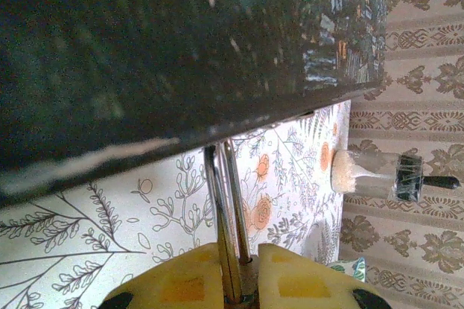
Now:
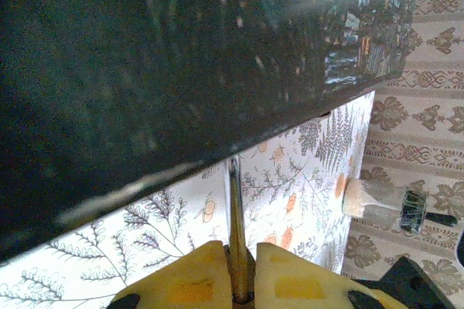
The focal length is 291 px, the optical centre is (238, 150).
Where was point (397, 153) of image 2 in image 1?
[385, 123]
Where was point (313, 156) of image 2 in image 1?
hidden
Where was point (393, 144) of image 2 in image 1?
[380, 113]
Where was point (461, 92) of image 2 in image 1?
[445, 48]
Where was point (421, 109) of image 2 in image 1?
[406, 72]
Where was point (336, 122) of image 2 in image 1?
hidden
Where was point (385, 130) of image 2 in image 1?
[370, 100]
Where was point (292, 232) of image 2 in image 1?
[269, 204]
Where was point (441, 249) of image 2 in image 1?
[443, 220]
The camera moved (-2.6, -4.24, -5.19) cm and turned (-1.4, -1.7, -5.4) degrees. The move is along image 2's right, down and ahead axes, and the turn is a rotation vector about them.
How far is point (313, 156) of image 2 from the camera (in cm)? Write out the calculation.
Match in image 1: hidden, so can't triangulate
Depth ≈ 31.3 cm
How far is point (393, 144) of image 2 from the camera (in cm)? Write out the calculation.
Match in image 1: (380, 113)
Lens distortion: small
Corrected for the turn = (380, 113) rotated by (1.4, 1.7, 5.4) degrees = (395, 119)
Shift in y = 119 − 144 = -25 px
Pixels from centre = 119 − 150 = -31 px
Depth = (focal length × move down − pixels from centre × move ahead) / shift = (291 × (-4.24) − (-31) × (-5.19)) / (-25) = (-1233.84 − 160.89) / (-25) = -1394.73 / (-25) = 55.8 cm
